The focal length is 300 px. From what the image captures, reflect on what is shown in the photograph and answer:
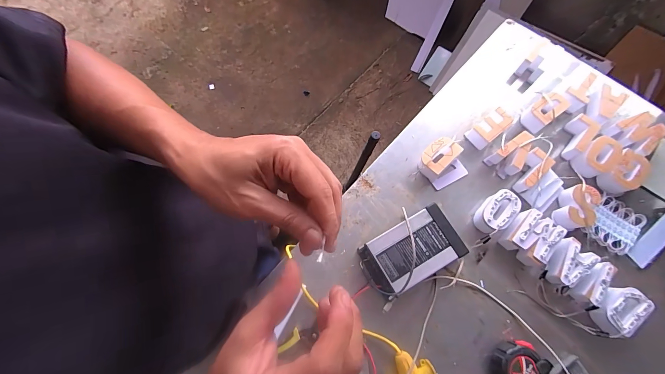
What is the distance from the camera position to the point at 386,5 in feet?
5.640

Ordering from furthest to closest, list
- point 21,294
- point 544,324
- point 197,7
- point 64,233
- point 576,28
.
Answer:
point 197,7, point 576,28, point 544,324, point 64,233, point 21,294

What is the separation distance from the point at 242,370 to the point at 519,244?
56.1cm

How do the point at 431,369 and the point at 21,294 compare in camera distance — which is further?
the point at 431,369

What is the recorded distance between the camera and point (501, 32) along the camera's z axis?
798 mm

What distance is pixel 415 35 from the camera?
167.5 centimetres

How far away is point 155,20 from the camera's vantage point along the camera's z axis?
184.2 centimetres

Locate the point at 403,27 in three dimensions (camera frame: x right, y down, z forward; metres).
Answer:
(0.396, -0.897, 1.691)

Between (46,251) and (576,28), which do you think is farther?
(576,28)

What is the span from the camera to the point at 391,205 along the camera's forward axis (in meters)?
0.642

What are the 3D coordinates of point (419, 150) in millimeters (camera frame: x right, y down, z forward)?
(198, -83, 688)

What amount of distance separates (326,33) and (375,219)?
4.745 ft

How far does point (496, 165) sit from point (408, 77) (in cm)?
111.7

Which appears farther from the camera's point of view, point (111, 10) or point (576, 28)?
point (111, 10)

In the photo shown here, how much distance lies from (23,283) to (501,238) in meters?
0.660

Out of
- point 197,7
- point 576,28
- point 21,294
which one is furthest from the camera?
point 197,7

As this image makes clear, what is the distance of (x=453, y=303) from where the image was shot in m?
0.588

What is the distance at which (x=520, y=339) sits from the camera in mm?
563

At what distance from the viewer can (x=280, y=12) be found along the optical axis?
1.804 meters

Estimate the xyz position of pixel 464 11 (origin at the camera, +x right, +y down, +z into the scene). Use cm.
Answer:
(65.1, -86.3, 148.0)

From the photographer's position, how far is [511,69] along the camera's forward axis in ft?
2.532

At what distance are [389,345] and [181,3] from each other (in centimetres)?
217.9

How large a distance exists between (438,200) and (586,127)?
14.62 inches
